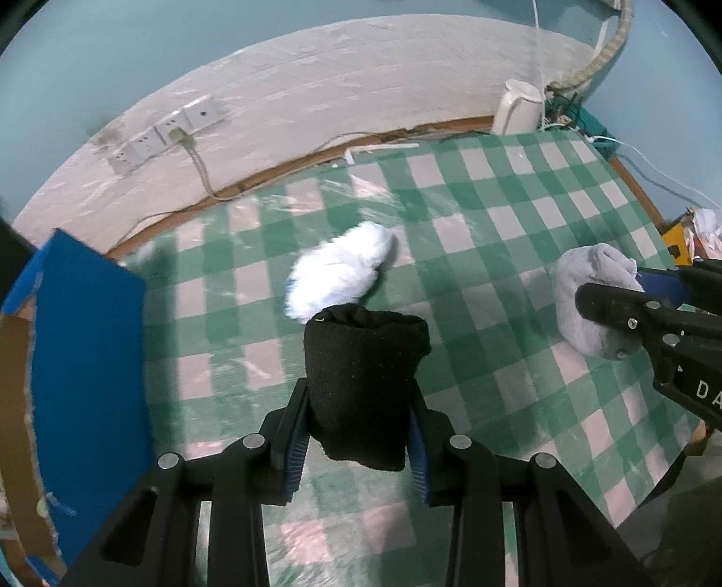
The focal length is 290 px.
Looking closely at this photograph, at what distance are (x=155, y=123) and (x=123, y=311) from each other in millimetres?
616

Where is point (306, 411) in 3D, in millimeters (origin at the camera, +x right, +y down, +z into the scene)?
(-20, 43, 98)

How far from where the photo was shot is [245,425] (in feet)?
0.601

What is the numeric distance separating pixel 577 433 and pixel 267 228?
0.313m

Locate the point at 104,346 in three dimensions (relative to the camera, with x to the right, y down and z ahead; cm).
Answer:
(-18.9, 3.5, 15.1)

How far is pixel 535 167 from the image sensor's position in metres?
0.266

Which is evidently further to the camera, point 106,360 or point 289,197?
point 289,197

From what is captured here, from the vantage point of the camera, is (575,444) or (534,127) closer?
(575,444)

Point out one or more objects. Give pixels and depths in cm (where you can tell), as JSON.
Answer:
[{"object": "rolled black cloth", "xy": [364, 379], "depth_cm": 9.6}, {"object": "green checked table", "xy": [499, 238], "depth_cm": 24.2}, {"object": "white bundled cloth", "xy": [337, 271], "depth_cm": 18.9}, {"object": "blue cardboard box", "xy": [86, 361]}]

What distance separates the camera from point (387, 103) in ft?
2.290

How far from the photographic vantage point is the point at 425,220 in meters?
0.247

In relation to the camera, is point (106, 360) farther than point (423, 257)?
No

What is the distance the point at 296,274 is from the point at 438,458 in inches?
5.95

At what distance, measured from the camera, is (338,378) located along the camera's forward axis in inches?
3.88

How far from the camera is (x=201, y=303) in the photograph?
0.221 m

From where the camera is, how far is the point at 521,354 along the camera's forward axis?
7.90 inches

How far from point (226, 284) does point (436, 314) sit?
17.4 cm

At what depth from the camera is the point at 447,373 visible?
0.200 meters
